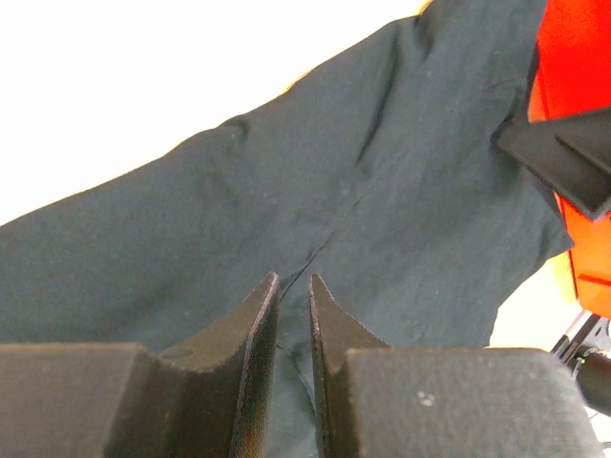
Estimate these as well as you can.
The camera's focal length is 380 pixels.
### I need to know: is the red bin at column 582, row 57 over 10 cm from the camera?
yep

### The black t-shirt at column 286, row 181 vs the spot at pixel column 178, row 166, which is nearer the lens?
The spot at pixel column 178, row 166, by the look of it.

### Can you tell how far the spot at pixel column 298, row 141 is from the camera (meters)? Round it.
Close to 0.19 m.

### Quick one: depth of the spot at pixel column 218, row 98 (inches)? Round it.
It's about 7 in away.

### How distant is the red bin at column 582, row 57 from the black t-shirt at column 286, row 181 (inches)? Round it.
It's about 10 in.

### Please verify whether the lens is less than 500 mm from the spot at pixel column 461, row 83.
yep

